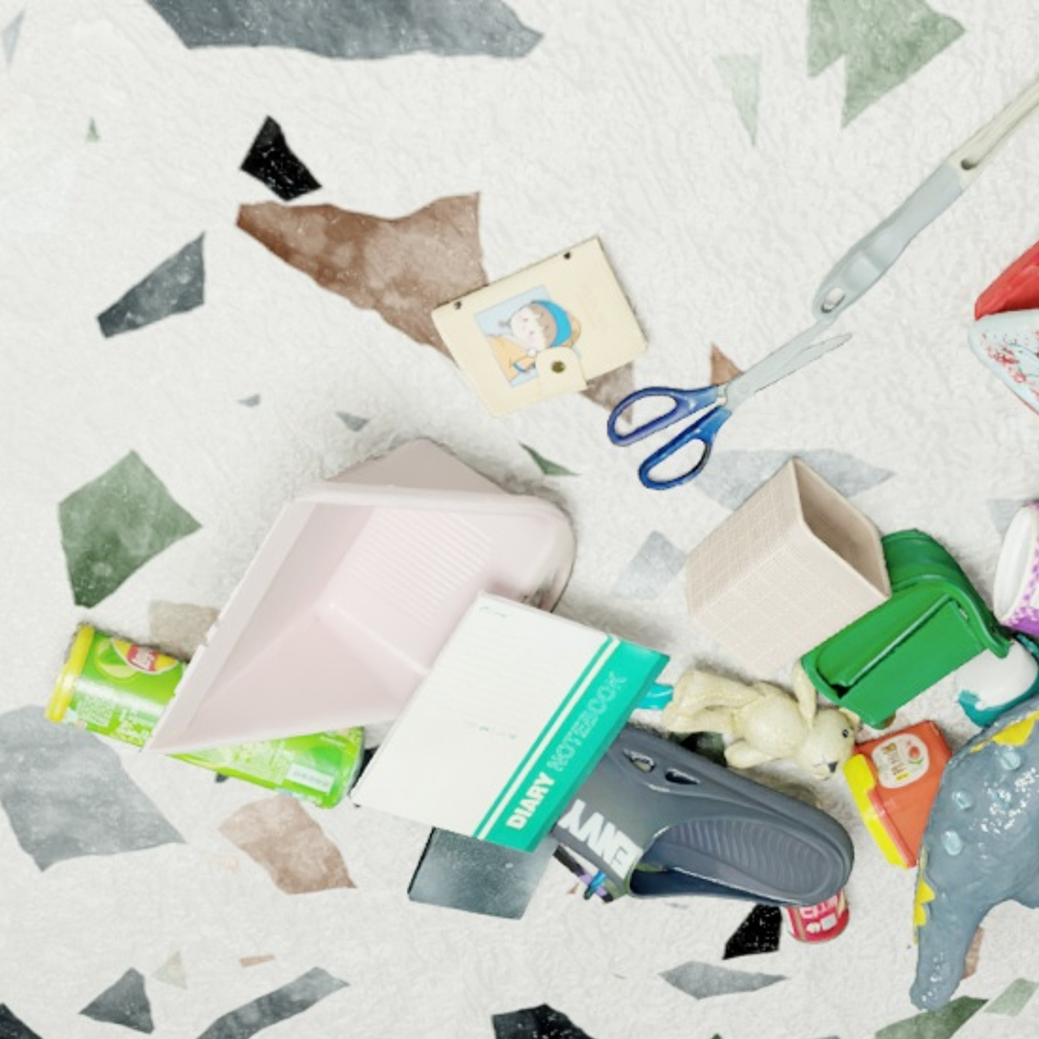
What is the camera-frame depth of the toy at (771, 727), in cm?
125.7
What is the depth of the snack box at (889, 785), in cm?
129.1
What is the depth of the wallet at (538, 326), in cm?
108.6
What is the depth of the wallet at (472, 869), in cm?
136.3
